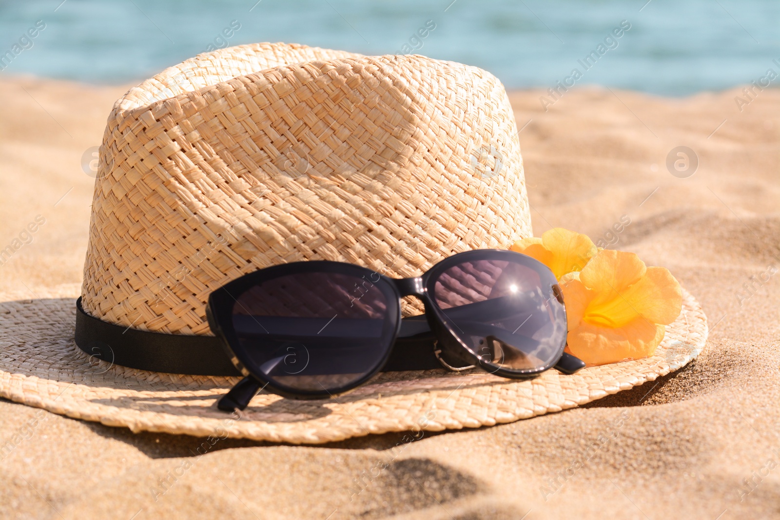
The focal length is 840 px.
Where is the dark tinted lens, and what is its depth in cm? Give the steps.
Position in the image: (315, 329)
Opposite edges: (236, 332), (395, 326)
Size in the image = √((395 - 236)² + (332 - 326)²) = 159 px
True size ≈ 6.3 cm
Distance = focal length · true size / size in the image = 840 · 6.3 / 159 = 33.3 cm
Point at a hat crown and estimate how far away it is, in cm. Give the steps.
Position in the image: (294, 175)
Opposite edges: (91, 218), (516, 131)
Size in the image = √((516 - 91)² + (218 - 131)²) = 434 px
True size ≈ 18.6 cm
Distance = focal length · true size / size in the image = 840 · 18.6 / 434 = 36.0 cm
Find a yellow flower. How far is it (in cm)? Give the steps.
Position in the image: (618, 307)
Opposite edges: (568, 337), (672, 276)
Size in the image = √((672 - 568)² + (337 - 276)²) = 121 px
True size ≈ 5.3 cm
Distance = focal length · true size / size in the image = 840 · 5.3 / 121 = 36.8 cm
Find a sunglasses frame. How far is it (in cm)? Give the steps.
Position in the image: (390, 290)
Opposite edges: (209, 324), (561, 302)
Size in the image = √((561 - 209)² + (324 - 302)²) = 353 px
True size ≈ 14.1 cm
Distance = focal length · true size / size in the image = 840 · 14.1 / 353 = 33.6 cm
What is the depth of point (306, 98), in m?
0.36
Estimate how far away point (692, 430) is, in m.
0.33
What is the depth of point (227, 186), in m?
0.36
